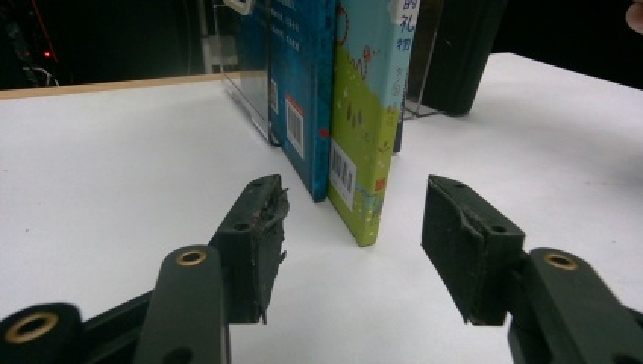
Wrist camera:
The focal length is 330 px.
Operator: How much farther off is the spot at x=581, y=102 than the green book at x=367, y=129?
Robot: 29 centimetres.
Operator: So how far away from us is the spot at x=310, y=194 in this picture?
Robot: 26 centimetres.
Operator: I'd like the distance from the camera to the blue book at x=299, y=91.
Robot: 23 centimetres.
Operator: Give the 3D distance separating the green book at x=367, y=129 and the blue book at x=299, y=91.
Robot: 8 centimetres.
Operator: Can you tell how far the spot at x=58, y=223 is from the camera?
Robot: 21 centimetres.
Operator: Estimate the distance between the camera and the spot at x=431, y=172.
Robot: 30 centimetres.
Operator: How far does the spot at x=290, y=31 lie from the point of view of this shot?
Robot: 22 centimetres.
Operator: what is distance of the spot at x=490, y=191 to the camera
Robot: 28 centimetres.
